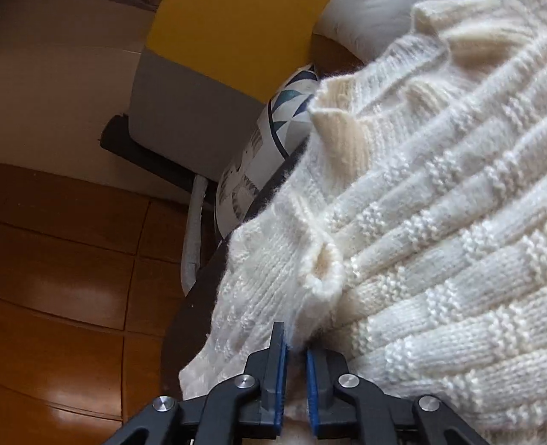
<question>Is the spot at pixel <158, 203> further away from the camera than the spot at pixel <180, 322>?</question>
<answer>yep</answer>
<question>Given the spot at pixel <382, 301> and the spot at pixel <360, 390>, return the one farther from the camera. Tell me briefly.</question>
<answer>The spot at pixel <382, 301> is farther.</answer>
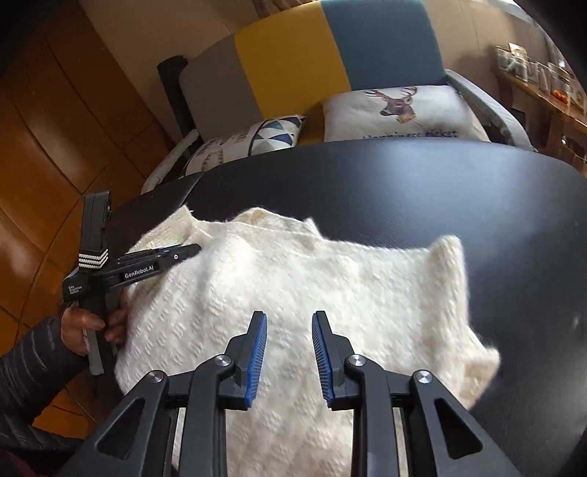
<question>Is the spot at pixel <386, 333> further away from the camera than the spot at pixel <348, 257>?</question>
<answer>nope</answer>
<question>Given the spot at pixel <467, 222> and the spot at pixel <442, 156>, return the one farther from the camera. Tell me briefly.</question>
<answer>The spot at pixel <442, 156> is farther.</answer>
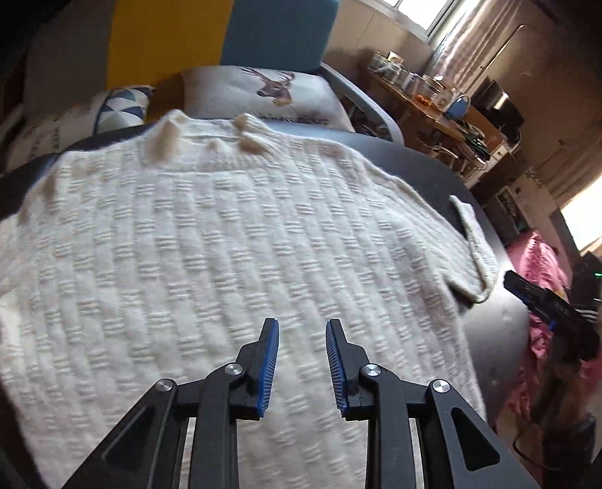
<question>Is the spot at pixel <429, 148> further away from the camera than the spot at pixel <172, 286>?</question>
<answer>yep</answer>
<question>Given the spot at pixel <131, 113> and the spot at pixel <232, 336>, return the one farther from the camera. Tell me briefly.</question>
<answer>The spot at pixel <131, 113> is farther.</answer>
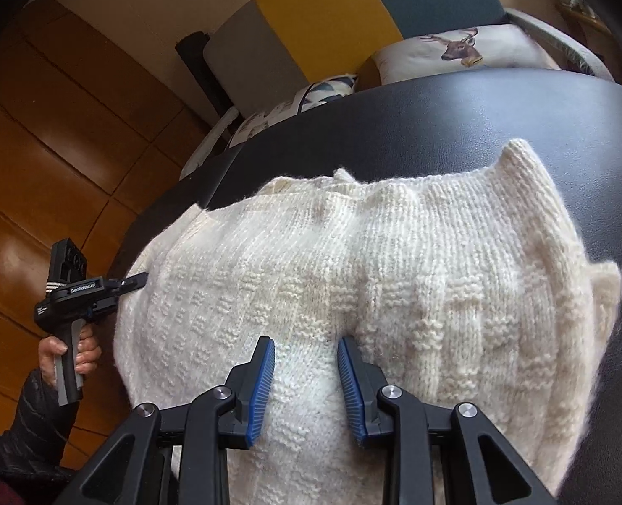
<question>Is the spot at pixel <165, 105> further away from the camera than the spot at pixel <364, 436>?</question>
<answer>yep</answer>
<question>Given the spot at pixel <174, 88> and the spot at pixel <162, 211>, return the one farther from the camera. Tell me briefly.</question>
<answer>The spot at pixel <174, 88> is farther.</answer>
